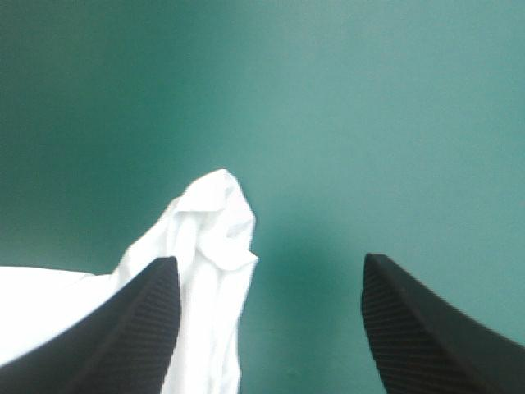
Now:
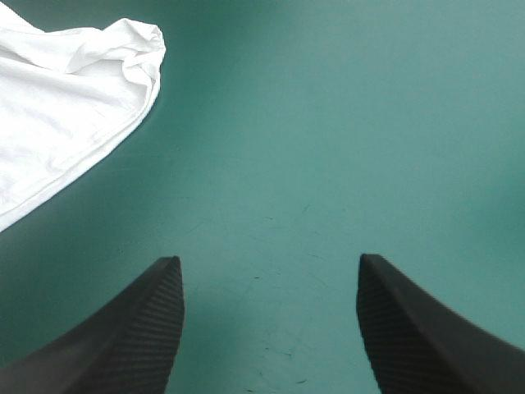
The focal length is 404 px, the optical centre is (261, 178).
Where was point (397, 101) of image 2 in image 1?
[340, 143]
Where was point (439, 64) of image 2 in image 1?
[400, 41]
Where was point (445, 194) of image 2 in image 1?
[463, 289]
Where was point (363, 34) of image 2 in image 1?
[256, 41]
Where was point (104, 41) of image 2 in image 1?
out of view
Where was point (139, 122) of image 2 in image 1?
out of view
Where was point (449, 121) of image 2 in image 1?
[440, 145]
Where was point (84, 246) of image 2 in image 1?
out of view
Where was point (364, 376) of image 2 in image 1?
out of view
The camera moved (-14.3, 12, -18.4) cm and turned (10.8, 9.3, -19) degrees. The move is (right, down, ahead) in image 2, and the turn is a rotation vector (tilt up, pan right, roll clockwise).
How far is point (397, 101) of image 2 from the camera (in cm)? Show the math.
Match in image 1: (340, 143)
Lens distortion: small
Without the rotation = (340, 143) rotated by (-10.8, -9.3, 19) degrees = (269, 235)
Shift in y = 235 - 101 = 134 px
Pixels from centre = 235 - 178 = 57 px
Depth = (focal length × move down - pixels from centre × move ahead) / shift = (404 × 12 - 57 × (-18.4)) / 134 = (4848 - (-1048.8)) / 134 = 5896.8 / 134 = 44.0 cm
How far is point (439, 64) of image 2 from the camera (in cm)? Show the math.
Match in image 1: (400, 41)
Lens distortion: small
Without the rotation = (400, 41) rotated by (-10.8, -9.3, 19) degrees = (349, 162)
Shift in y = 162 - 64 = 98 px
Pixels from centre = 162 - 178 = -16 px
Depth = (focal length × move down - pixels from centre × move ahead) / shift = (404 × 12 - (-16) × (-18.4)) / 98 = (4848 - 294.4) / 98 = 4553.6 / 98 = 46.5 cm
